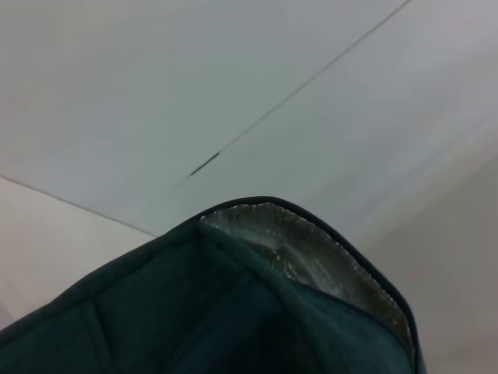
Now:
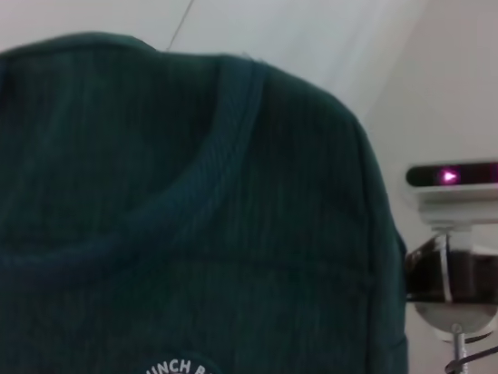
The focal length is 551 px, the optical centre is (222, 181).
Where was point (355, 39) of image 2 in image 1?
[473, 127]
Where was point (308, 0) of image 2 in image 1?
[454, 79]
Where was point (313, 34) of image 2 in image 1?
[439, 111]
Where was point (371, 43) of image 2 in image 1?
[485, 134]
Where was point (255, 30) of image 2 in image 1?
[391, 90]
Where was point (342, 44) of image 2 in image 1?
[459, 128]
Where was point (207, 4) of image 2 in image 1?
[362, 53]
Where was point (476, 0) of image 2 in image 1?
out of view
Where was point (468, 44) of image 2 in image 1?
out of view
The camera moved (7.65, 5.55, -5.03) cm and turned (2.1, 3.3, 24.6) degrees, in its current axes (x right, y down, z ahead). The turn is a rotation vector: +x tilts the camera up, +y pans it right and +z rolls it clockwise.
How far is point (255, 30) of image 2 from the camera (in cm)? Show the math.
In image 1: (391, 90)
Lens distortion: small
Corrected for the turn = (391, 90) rotated by (-2.1, -3.3, -24.6) degrees = (309, 57)
Parallax in x = 309 - 255 = 54 px
Pixels from centre = 309 - 222 = 87 px
Depth = (focal length * move right - pixels from centre * move ahead) / parallax = (551 * 7.65 - 87 * (-5.03)) / 54 = (4215.15 - (-437.61)) / 54 = 4652.76 / 54 = 86.2 cm
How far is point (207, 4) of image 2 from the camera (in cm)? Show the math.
In image 1: (362, 53)
Lens distortion: small
Corrected for the turn = (362, 53) rotated by (-2.1, -3.3, -24.6) degrees = (268, 36)
Parallax in x = 268 - 207 = 61 px
Pixels from centre = 268 - 222 = 46 px
Depth = (focal length * move right - pixels from centre * move ahead) / parallax = (551 * 7.65 - 46 * (-5.03)) / 61 = (4215.15 - (-231.38)) / 61 = 4446.53 / 61 = 72.9 cm
